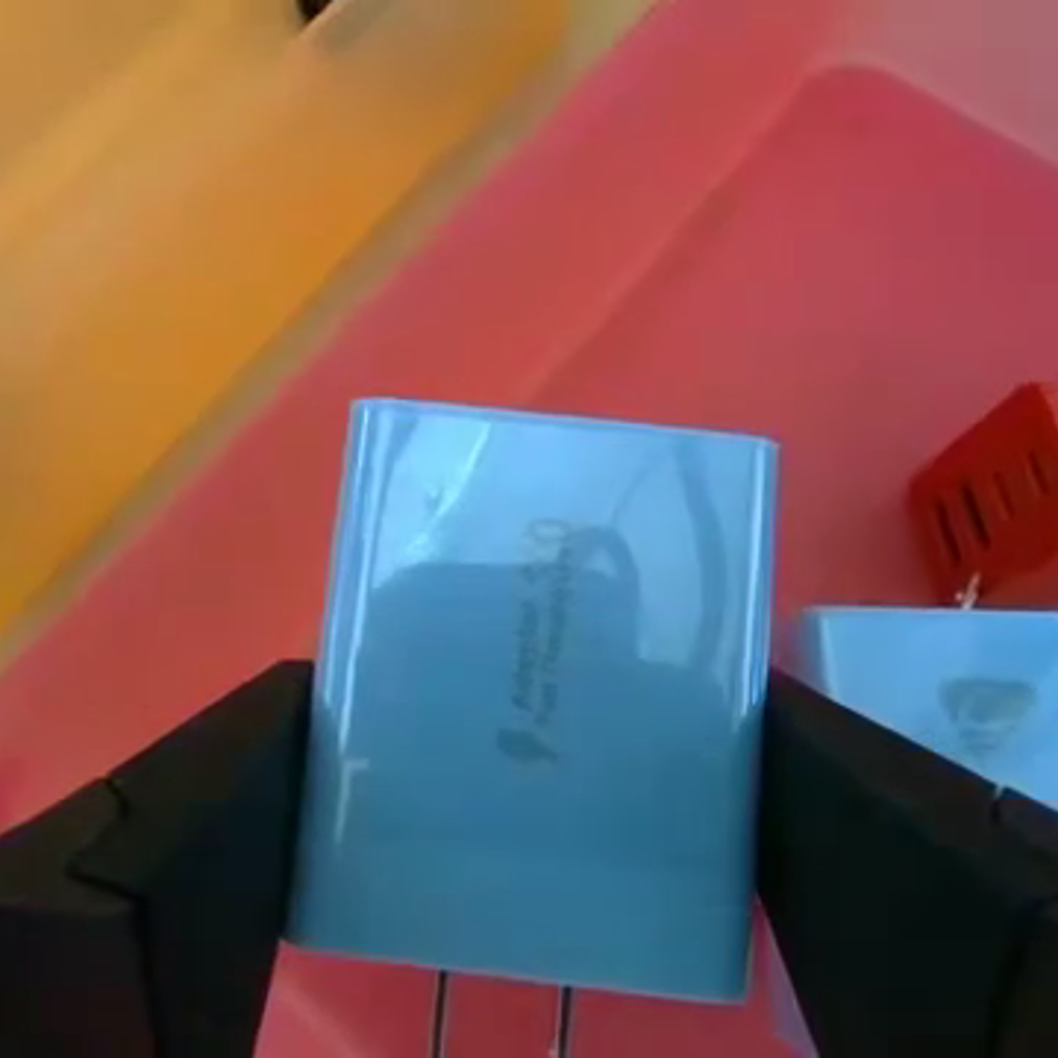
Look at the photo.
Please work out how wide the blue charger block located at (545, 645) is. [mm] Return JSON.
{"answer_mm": 43}

